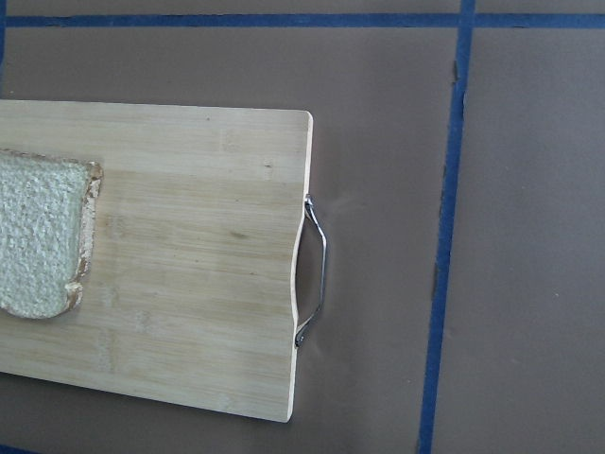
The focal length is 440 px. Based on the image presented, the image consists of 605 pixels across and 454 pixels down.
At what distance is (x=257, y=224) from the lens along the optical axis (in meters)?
0.342

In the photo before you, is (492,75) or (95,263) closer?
(492,75)

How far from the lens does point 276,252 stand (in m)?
0.340

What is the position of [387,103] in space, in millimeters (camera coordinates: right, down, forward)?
(64, -93, 334)

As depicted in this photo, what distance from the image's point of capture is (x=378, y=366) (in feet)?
1.119

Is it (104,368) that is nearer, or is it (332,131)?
(332,131)

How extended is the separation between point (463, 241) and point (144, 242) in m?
0.253

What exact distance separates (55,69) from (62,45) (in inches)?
0.86

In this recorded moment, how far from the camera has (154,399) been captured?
367mm

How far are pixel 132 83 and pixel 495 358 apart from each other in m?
0.367

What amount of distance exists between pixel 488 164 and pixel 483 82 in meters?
0.060

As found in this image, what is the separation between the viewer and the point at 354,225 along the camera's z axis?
0.341m

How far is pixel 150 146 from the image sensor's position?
359 mm

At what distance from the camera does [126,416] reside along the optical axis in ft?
1.259

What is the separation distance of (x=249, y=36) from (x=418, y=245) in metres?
0.214

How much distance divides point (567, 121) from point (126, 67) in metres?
0.352

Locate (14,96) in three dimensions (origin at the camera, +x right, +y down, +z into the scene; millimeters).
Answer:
(-265, -119, 399)

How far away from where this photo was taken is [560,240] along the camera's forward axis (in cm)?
31.3

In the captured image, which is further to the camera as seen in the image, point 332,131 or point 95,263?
point 95,263

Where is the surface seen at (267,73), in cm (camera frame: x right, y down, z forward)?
(-2.9, -12.2, 35.1)

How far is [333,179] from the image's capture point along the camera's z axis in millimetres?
343
